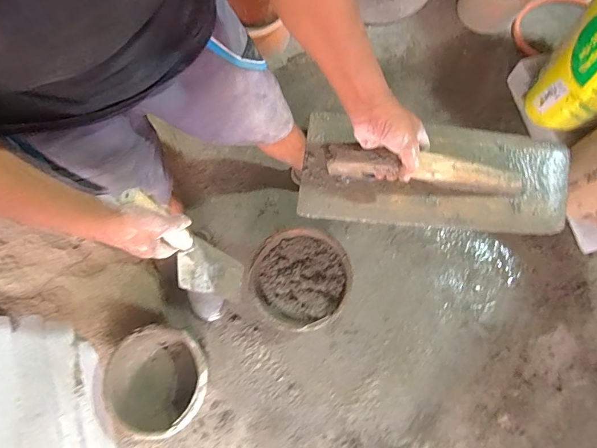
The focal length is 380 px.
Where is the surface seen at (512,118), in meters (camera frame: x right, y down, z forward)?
(0.703, -0.345, 1.191)

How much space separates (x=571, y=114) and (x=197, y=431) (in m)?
1.309

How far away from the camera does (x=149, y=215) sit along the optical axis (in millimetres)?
497

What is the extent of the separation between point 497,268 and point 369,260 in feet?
1.214

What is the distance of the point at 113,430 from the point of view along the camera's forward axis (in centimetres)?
105.8

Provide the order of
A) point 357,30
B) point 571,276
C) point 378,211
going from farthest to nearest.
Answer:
point 571,276
point 378,211
point 357,30

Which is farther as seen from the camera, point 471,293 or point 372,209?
point 471,293

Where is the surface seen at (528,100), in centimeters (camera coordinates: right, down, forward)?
(66.3, -35.5, 104.5)

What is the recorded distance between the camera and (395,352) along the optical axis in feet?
3.395

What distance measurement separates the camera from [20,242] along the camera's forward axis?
896mm

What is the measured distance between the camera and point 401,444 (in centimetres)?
98.8

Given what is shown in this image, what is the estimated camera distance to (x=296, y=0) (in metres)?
0.387

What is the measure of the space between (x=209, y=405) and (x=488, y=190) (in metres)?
0.931

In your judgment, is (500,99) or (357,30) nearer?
(357,30)

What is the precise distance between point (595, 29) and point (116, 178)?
102.0cm

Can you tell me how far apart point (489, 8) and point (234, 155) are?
3.108 feet

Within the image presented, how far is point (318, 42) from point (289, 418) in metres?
0.952

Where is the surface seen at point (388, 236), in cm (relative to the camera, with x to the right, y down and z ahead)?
(27.0, 3.8, 111.0)

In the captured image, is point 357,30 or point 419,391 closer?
point 357,30

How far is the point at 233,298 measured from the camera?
0.706 m

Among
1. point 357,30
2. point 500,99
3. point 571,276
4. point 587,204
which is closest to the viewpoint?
point 357,30

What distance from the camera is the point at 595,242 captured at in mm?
959

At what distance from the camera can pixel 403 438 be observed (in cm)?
99.1
